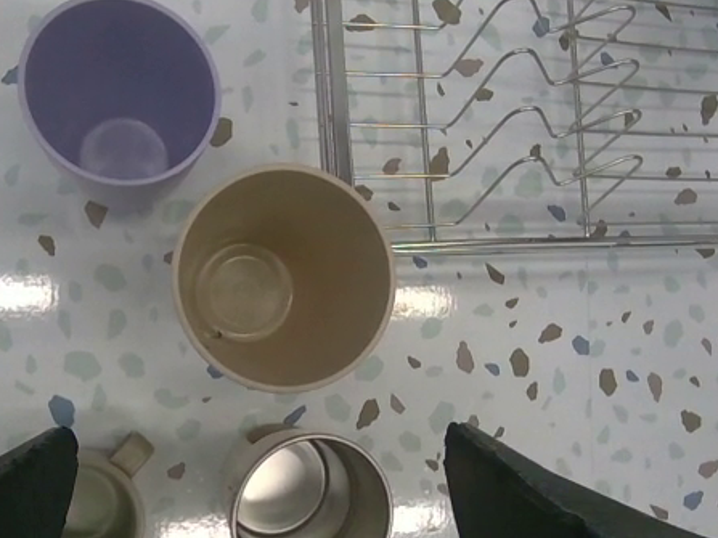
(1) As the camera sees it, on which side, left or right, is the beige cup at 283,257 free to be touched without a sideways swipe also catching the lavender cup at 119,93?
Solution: right
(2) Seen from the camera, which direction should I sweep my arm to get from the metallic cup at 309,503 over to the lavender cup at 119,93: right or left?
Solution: left
